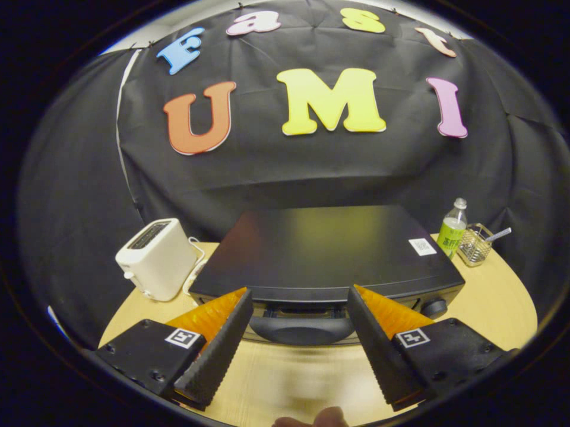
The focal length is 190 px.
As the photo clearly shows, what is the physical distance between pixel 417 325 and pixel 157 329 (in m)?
0.136

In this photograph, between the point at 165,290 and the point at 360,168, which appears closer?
the point at 165,290

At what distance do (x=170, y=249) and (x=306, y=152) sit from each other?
509mm

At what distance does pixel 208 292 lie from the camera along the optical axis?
0.185 metres

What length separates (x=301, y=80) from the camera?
1.696 feet

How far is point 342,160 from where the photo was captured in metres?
0.587

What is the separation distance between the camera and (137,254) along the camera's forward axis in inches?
12.57

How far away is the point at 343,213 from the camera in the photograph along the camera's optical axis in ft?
1.034

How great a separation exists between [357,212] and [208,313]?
0.933 ft

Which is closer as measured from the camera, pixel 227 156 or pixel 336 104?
pixel 336 104

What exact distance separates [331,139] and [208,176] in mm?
449

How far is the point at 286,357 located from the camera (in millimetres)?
240

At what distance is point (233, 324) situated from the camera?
0.095m

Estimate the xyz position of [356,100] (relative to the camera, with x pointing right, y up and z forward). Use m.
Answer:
(0.228, 0.442, 0.517)

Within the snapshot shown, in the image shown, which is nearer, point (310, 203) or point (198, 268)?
point (198, 268)

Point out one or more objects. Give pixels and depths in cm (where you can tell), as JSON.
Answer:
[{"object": "small wire basket", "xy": [475, 243]}, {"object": "white slot toaster", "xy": [157, 258], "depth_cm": 35.7}, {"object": "green-labelled bottle", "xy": [453, 230], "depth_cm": 28.9}, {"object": "wooden table", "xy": [297, 379]}, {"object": "round knob", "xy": [433, 308], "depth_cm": 14.5}, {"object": "black toaster oven", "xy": [326, 249], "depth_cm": 23.2}]

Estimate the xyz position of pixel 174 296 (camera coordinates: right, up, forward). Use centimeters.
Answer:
(-28.0, -23.0, 38.3)

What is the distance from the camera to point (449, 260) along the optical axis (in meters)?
0.165
